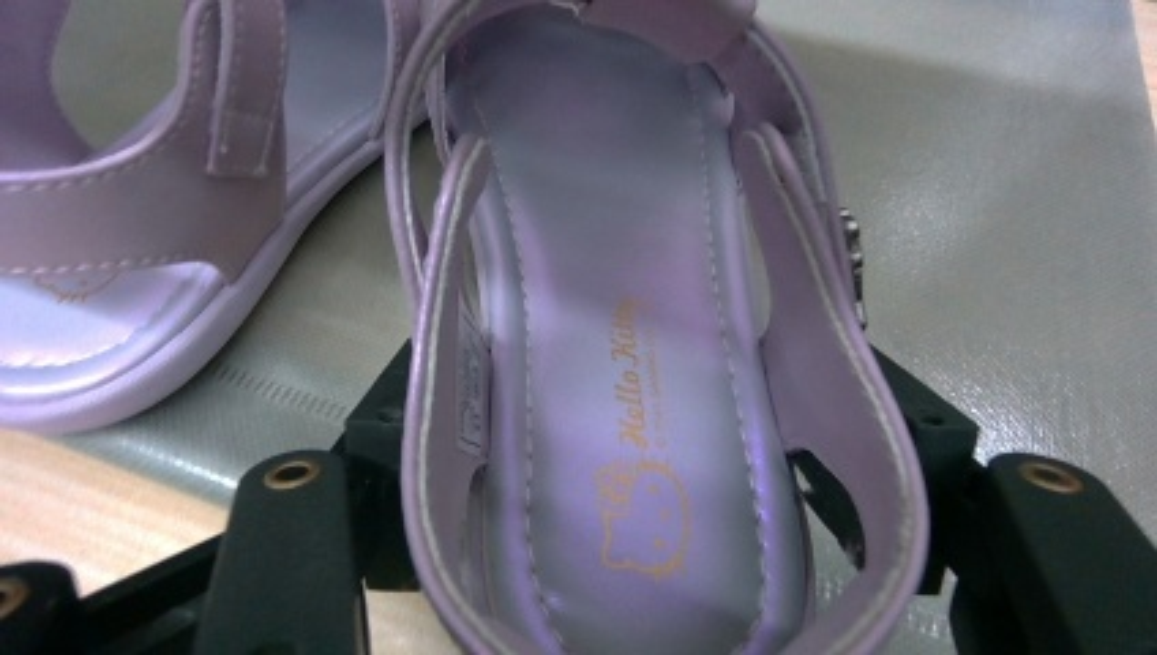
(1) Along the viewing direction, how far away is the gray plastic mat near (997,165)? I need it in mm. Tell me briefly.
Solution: 169 millimetres, roughly.
